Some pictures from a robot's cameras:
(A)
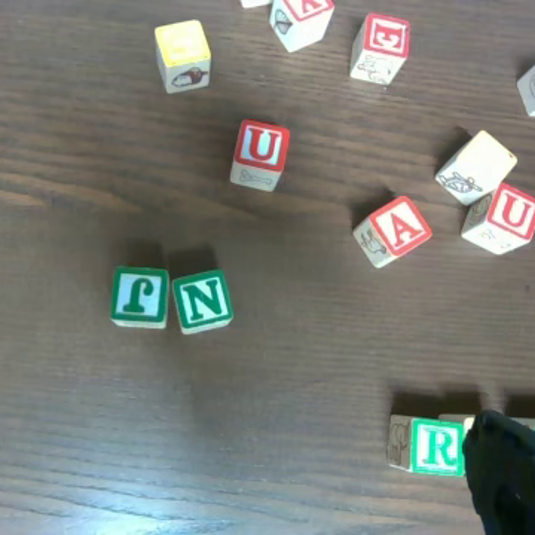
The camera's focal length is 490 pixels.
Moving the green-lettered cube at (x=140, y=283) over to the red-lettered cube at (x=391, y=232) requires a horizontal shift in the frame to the right.
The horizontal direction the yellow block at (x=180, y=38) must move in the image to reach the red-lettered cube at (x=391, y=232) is right.
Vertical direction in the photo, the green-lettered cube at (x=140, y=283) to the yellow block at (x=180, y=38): up.
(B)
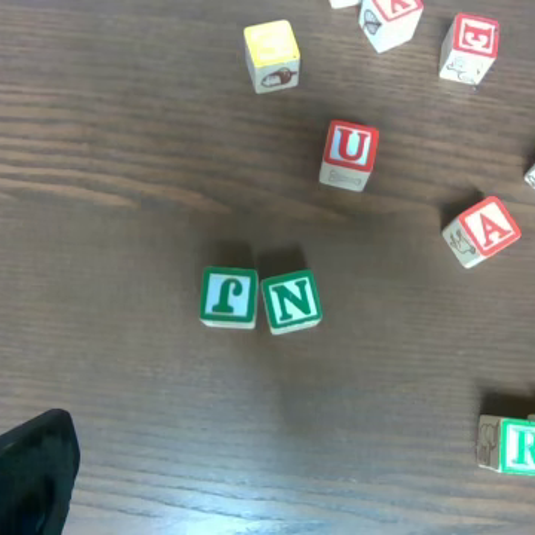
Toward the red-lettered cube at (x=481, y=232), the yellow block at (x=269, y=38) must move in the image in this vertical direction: down.
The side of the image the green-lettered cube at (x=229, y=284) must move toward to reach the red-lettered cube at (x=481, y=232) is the right.
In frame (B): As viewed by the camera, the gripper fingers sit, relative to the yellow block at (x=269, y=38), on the right.
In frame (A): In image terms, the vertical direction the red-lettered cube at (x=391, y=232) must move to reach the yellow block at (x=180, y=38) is up.
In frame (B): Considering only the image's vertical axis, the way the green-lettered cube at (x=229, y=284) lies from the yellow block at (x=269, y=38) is down.
